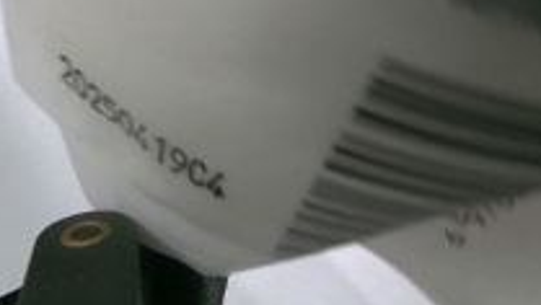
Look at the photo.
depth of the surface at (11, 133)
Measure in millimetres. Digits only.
200

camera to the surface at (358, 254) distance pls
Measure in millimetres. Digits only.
161

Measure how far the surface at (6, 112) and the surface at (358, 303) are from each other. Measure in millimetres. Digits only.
140

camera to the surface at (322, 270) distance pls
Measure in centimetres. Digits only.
15.9

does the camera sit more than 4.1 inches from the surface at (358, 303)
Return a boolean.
True

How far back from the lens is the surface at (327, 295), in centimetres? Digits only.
15.4

